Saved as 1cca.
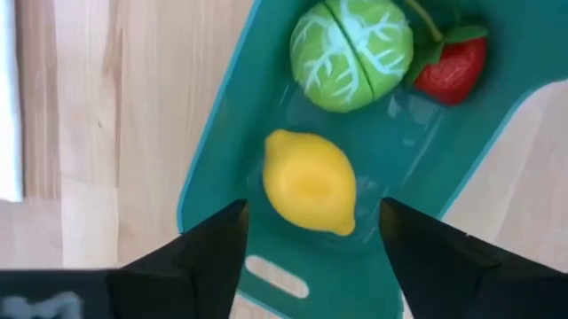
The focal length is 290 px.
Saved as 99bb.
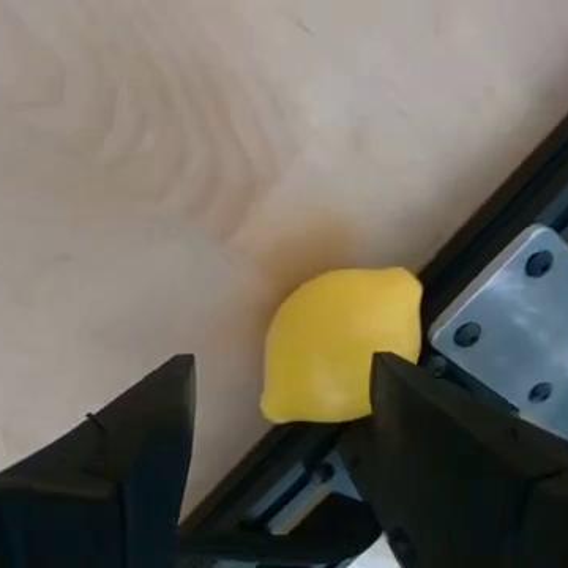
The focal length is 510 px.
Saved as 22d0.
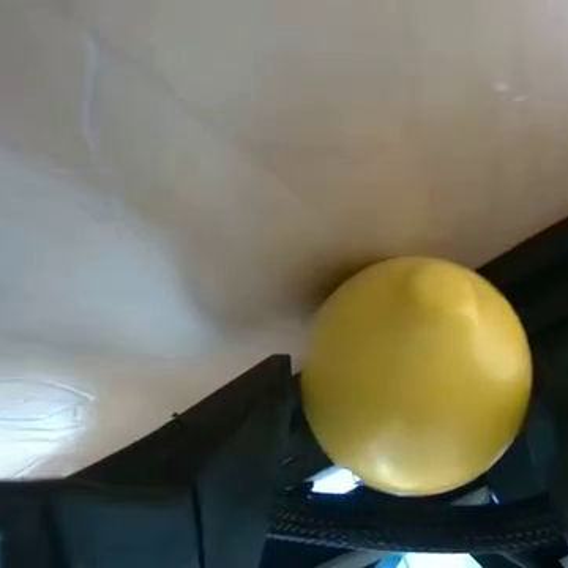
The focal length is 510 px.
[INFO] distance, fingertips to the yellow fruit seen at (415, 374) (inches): 1
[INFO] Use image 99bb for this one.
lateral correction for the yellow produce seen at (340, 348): right
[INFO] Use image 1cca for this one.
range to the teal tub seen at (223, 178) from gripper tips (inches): 2
